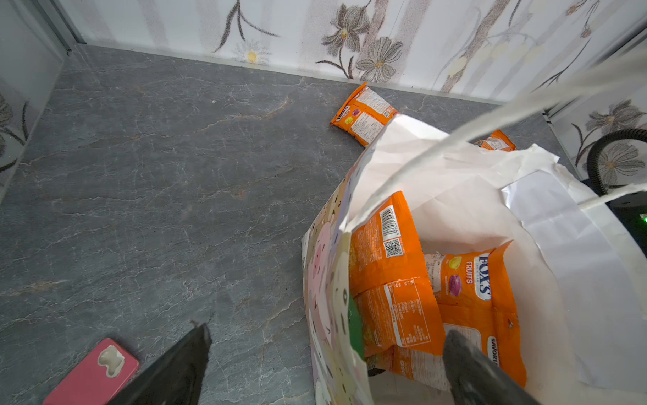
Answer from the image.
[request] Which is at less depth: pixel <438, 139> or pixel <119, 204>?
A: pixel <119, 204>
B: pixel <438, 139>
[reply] B: pixel <438, 139>
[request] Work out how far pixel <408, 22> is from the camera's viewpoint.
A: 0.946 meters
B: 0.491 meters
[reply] B: 0.491 meters
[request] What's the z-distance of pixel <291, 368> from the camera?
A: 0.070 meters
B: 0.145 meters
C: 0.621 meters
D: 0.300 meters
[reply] D: 0.300 meters
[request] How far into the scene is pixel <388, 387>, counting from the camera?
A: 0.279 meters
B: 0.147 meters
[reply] A: 0.279 meters
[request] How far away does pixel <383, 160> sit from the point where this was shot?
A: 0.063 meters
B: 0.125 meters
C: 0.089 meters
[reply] B: 0.125 meters
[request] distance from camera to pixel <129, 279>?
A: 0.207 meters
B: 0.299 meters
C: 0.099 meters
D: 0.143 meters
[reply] B: 0.299 meters
